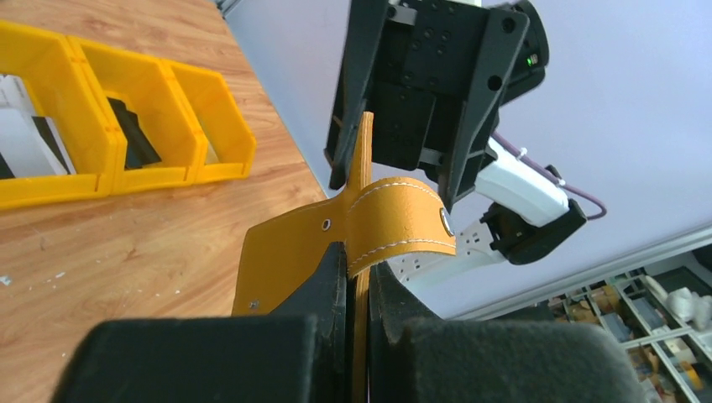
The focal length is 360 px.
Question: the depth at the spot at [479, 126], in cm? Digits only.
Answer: 18.0

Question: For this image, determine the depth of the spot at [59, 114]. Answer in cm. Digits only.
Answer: 40.7

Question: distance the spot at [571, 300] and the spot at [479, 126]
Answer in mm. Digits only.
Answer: 6650

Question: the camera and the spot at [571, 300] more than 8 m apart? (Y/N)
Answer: N.

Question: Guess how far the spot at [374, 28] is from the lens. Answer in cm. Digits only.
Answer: 19.0

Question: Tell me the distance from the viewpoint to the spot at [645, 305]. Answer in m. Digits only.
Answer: 4.801

